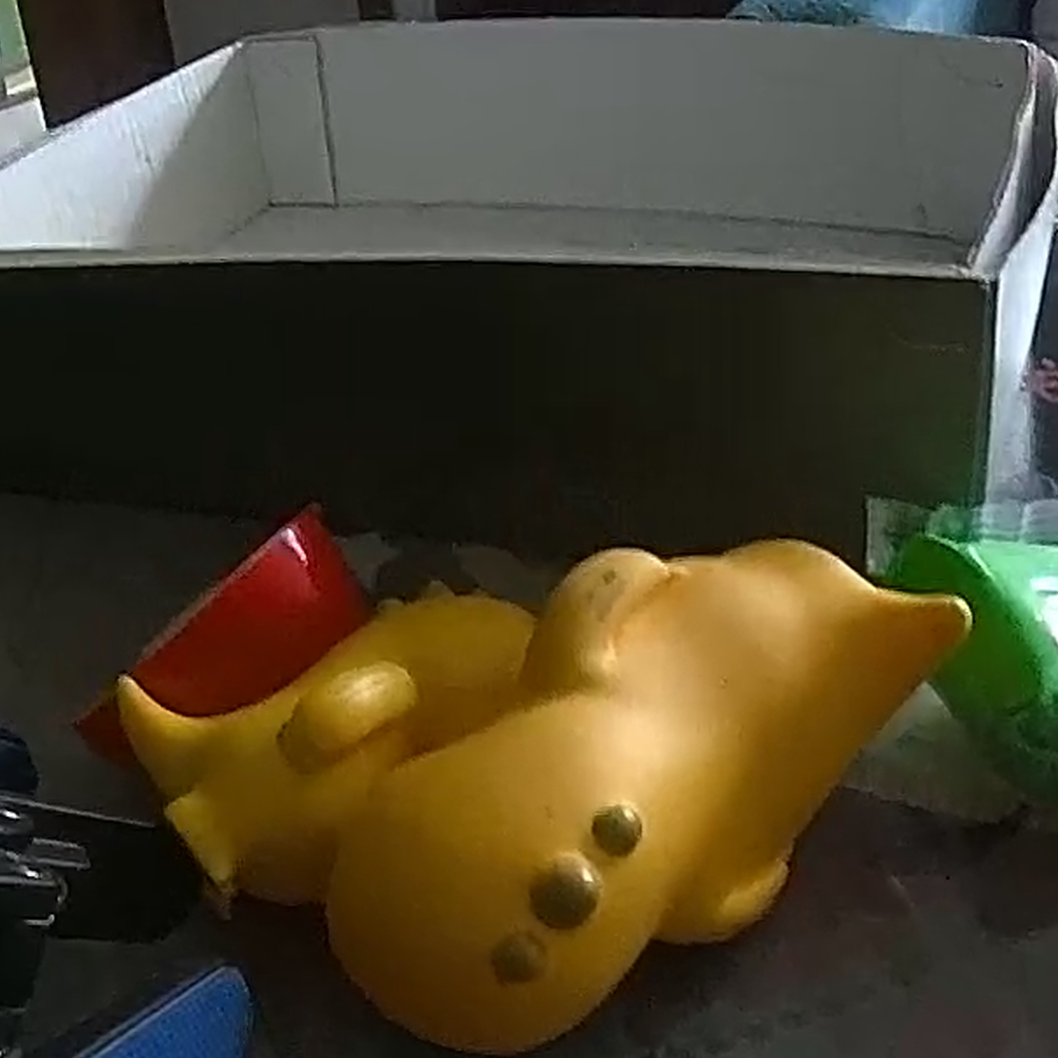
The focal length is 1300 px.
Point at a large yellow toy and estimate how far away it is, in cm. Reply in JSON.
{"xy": [698, 703], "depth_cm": 16.5}
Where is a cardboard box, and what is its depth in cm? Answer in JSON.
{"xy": [523, 285], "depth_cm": 23.3}
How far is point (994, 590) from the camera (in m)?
0.20
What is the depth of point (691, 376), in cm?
23.6
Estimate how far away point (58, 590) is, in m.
0.30
